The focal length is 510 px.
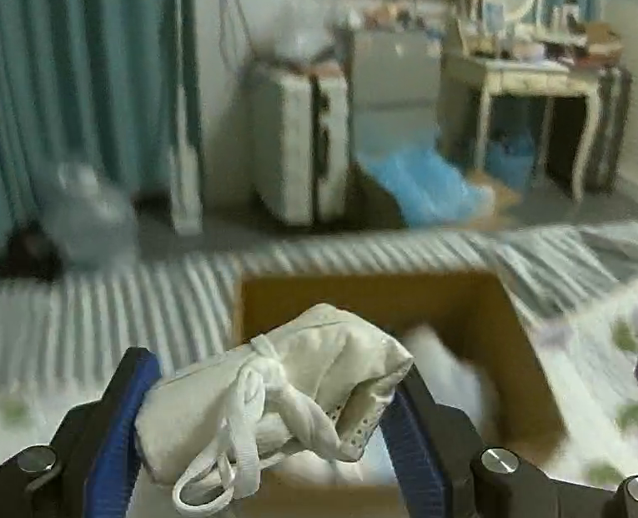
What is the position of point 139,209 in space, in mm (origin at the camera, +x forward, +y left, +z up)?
(2222, 808, 219)

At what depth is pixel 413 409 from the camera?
0.101 metres

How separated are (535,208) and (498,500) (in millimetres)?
2420

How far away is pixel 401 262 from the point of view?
603mm

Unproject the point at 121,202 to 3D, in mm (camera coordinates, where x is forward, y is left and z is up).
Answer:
(1567, 635, 180)

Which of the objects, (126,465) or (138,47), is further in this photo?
(138,47)

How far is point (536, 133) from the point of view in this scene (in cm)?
250.6

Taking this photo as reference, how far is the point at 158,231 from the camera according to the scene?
2069 mm

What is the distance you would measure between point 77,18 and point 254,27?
2.424ft

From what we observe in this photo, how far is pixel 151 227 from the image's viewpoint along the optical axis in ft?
6.828

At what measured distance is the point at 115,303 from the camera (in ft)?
1.703

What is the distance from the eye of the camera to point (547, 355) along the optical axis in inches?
19.18

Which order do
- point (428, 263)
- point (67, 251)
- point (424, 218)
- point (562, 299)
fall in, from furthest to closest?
point (424, 218), point (67, 251), point (428, 263), point (562, 299)

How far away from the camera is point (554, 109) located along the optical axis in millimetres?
2436

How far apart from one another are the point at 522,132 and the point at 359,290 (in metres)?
2.372

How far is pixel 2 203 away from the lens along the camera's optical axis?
181.6 cm

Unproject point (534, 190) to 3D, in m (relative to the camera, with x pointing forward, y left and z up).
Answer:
(2.437, -1.097, 0.331)

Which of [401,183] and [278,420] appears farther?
[401,183]

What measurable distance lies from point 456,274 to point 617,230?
420 millimetres

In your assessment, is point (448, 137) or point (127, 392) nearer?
point (127, 392)

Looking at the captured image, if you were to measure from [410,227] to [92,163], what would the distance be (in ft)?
4.456

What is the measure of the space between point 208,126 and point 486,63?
1.210 metres

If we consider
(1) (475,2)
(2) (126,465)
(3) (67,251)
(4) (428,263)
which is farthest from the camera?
(1) (475,2)
